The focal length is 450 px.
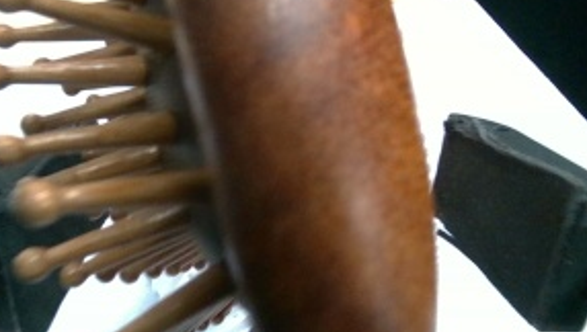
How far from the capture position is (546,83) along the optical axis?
49.7cm

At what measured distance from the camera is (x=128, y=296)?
187mm

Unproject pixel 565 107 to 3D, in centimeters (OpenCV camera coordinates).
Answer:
(26.9, -5.8, 48.1)

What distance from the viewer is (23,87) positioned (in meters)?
0.22

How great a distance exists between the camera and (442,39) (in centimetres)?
45.6

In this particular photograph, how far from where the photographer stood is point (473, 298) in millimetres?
280

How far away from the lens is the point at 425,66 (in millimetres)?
415

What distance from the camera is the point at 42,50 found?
24.2cm

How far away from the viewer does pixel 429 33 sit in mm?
455

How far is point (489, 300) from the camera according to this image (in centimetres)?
28.6
